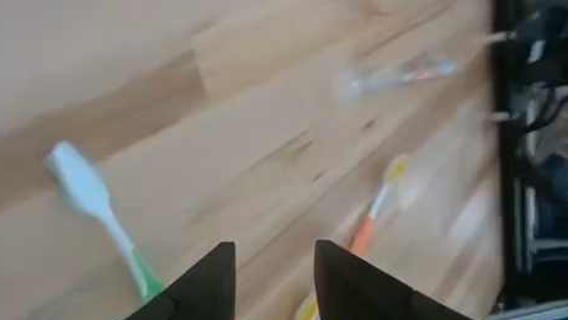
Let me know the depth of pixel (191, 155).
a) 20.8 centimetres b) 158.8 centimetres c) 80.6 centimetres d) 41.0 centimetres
a
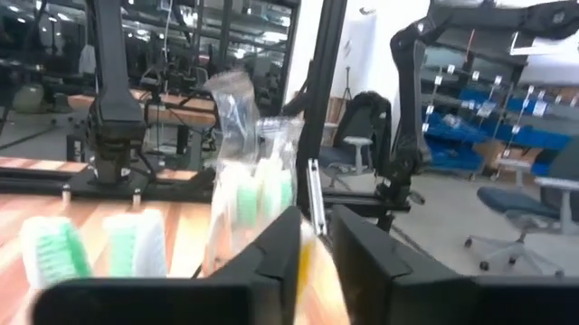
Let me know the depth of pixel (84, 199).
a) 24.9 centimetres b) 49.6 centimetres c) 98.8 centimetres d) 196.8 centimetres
b
